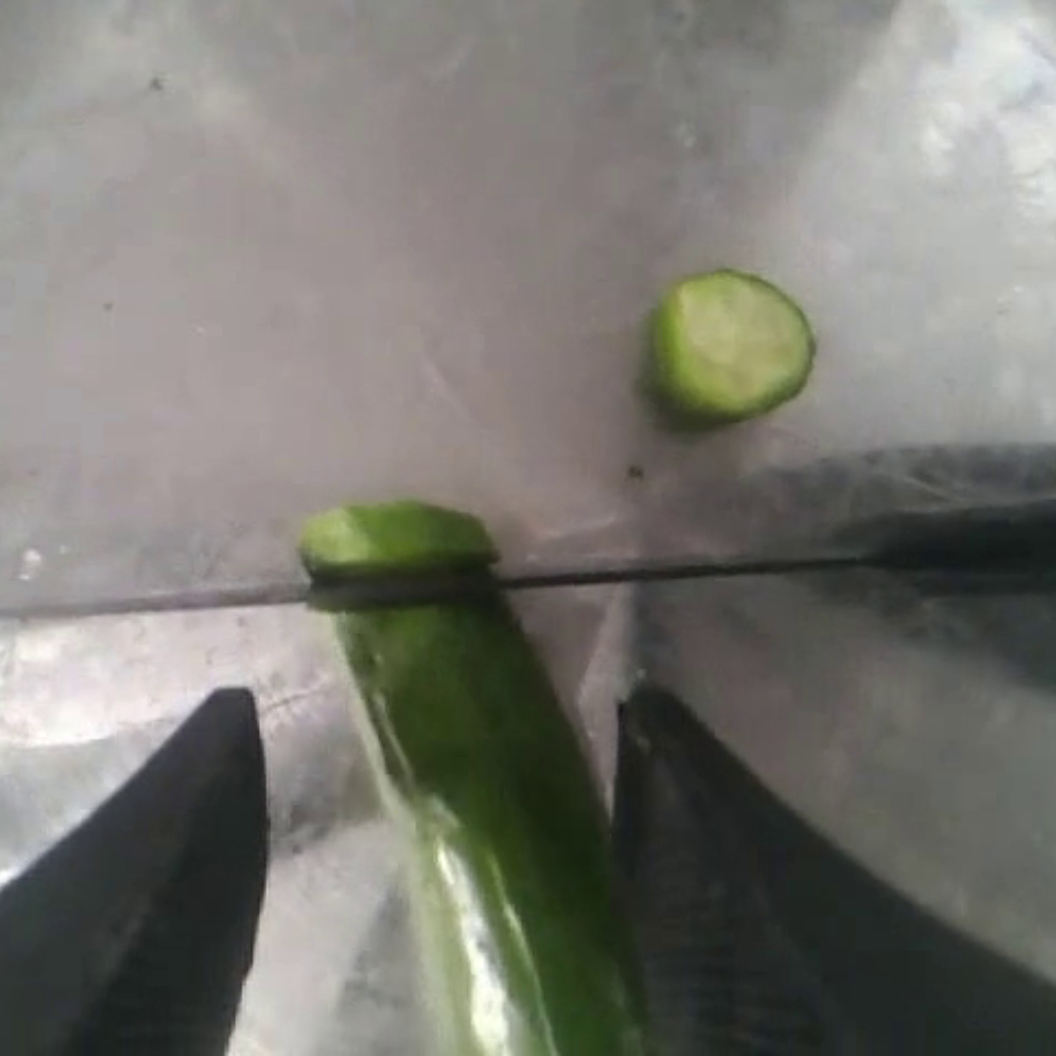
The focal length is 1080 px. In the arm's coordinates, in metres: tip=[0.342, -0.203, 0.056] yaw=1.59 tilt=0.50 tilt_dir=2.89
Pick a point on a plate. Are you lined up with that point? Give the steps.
Plate: at (62, 265)
Where the gripper would land: (444, 767)
Gap right in the picture ≈ -0.049 m
Gap up in the picture ≈ 0.064 m
Picture right, in the arm's axes = (cos(yaw), sin(yaw)) = (cos(1.59), sin(1.59)) = (-0.019, 1.000)
Picture up, in the arm's axes = (-sin(yaw), cos(yaw)) = (-1.000, -0.019)
Move = gap right * picture right + gap up * picture up = -0.049 * (-0.019, 1.000) + 0.064 * (-1.000, -0.019) = (-0.063, -0.050) m
Target = tip + move = (0.342, -0.203) + (-0.063, -0.050) = (0.279, -0.253) m
Distance to move = sqrt((-0.063)^2 + (-0.050)^2) = 0.080 m
Lined up (within 0.02 m)? 0.080 >= 0.02, so no
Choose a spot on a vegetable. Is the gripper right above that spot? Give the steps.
Vegetable: at (489, 881)
Where the gripper would land: (444, 767)
Gap right in the picture ≈ 0.005 m
Gap up in the picture ≈ -0.011 m
Picture right, in the arm's axes = (cos(yaw), sin(yaw)) = (cos(1.59), sin(1.59)) = (-0.019, 1.000)
Picture up, in the arm's axes = (-sin(yaw), cos(yaw)) = (-1.000, -0.019)
Move = gap right * picture right + gap up * picture up = 0.005 * (-0.019, 1.000) + (-0.011) * (-1.000, -0.019) = (0.011, 0.005) m
Target = tip + move = (0.342, -0.203) + (0.011, 0.005) = (0.353, -0.198) m
Distance to move = sqrt(0.011^2 + 0.005^2) = 0.012 m
Lined up (within 0.02 m)? 0.012 < 0.02, so yes
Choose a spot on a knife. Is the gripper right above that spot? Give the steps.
Knife: at (720, 568)
Where the gripper would land: (444, 767)
Gap right in the picture ≈ 0.045 m
Gap up in the picture ≈ 0.023 m
Picture right, in the arm's axes = (cos(yaw), sin(yaw)) = (cos(1.59), sin(1.59)) = (-0.019, 1.000)
Picture up, in the arm's axes = (-sin(yaw), cos(yaw)) = (-1.000, -0.019)
Move = gap right * picture right + gap up * picture up = 0.045 * (-0.019, 1.000) + 0.023 * (-1.000, -0.019) = (-0.024, 0.045) m
Target = tip + move = (0.342, -0.203) + (-0.024, 0.045) = (0.318, -0.158) m
Distance to move = sqrt((-0.024)^2 + 0.045^2) = 0.051 m
Lined up (within 0.02 m)? 0.051 >= 0.02, so no
